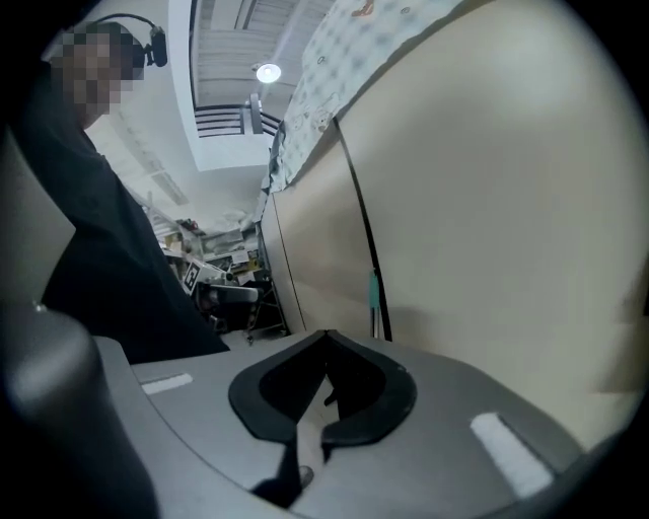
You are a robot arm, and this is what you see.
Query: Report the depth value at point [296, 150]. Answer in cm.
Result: I'd estimate 57.7 cm.
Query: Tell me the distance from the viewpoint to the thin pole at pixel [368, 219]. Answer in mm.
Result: It's roughly 340 mm from the lens.
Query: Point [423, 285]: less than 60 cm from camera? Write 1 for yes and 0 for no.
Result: 1
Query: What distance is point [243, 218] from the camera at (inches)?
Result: Estimated at 100.2 in.
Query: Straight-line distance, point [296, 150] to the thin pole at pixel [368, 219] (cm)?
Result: 49.6 cm or so.
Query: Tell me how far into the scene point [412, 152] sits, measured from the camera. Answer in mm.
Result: Approximately 206 mm.
